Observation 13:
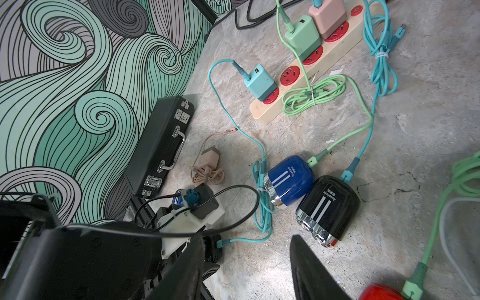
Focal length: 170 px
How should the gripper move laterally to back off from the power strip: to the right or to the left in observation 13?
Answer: left
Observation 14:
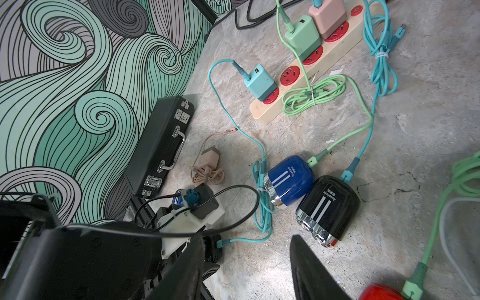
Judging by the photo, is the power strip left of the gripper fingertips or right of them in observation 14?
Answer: right
